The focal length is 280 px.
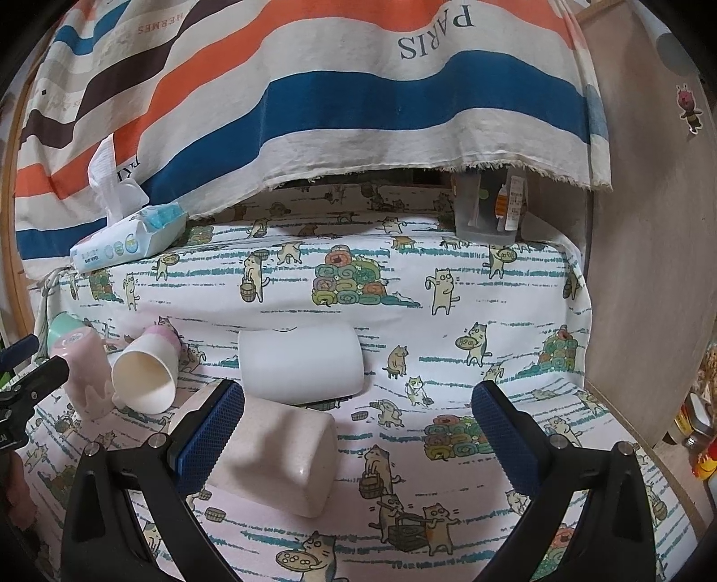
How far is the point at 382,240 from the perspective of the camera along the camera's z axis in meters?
0.281

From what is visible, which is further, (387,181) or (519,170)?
(387,181)

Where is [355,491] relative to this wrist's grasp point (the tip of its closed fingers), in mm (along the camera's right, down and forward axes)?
(-3, 103, 38)

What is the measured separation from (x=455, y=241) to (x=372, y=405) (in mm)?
193

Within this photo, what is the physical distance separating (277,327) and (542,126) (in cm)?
33.6

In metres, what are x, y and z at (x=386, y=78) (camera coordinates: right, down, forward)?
(0.031, -0.246, 0.228)

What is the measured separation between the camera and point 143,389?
24.4 cm

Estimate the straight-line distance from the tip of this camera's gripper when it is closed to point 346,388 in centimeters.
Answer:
13.2

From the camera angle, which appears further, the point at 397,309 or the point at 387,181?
the point at 387,181

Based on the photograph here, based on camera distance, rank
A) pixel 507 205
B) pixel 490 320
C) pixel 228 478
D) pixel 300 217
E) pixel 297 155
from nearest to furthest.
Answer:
pixel 228 478 < pixel 297 155 < pixel 507 205 < pixel 490 320 < pixel 300 217

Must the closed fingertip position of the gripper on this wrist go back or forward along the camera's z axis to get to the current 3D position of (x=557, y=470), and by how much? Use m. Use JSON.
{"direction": "back", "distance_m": 0.081}

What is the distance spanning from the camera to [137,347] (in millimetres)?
214

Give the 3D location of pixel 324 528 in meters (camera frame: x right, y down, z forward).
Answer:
(-0.023, 0.150, 0.136)

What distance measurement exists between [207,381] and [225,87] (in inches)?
14.61

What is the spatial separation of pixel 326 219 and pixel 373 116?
0.164 meters

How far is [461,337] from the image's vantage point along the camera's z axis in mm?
305

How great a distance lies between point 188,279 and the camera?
27.9cm

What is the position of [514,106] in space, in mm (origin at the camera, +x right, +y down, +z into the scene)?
(135, -171, 166)

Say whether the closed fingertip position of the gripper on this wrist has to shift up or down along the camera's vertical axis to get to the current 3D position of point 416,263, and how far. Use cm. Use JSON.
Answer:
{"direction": "up", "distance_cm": 7.6}

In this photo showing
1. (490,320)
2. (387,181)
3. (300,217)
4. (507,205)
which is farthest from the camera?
(387,181)

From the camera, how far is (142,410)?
21.9 cm

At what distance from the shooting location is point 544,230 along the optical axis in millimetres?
303

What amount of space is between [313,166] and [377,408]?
23.8 cm

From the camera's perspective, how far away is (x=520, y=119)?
16.9 centimetres

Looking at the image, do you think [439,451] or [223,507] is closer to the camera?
[223,507]

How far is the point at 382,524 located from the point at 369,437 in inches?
3.37

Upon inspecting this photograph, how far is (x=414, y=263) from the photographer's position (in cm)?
27.3
